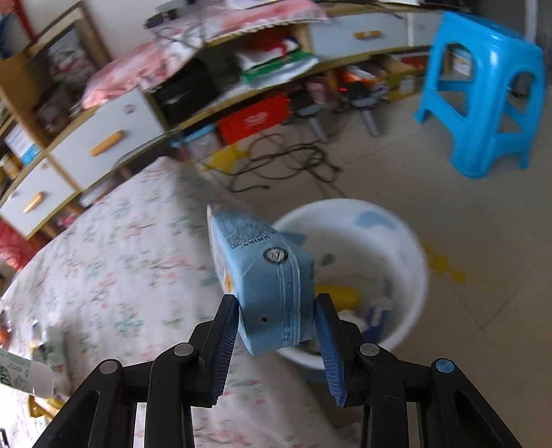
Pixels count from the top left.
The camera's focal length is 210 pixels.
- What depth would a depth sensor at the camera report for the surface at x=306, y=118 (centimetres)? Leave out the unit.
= 70
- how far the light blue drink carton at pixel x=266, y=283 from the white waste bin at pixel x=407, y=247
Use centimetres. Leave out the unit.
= 19
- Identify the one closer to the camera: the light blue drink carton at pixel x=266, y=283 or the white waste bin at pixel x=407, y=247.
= light blue drink carton
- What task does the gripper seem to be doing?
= Throwing away a carton
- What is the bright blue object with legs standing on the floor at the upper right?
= It is a blue plastic stool.
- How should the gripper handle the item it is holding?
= Grip it firmly enough not to drop it, but gently enough not to crush its sides.
